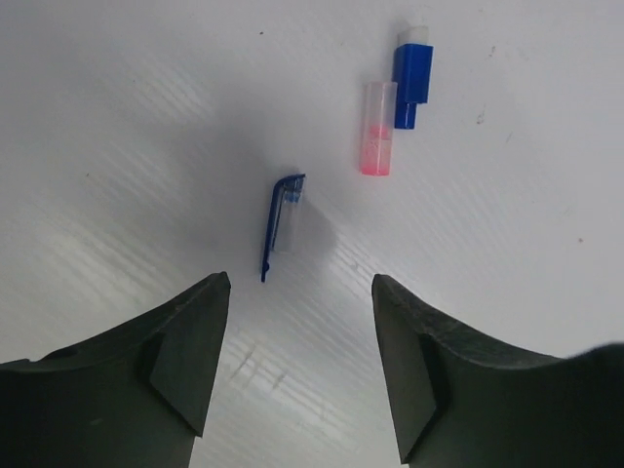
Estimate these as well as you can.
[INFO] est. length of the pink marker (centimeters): 3.9
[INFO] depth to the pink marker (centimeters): 16.4
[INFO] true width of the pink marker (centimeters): 1.2
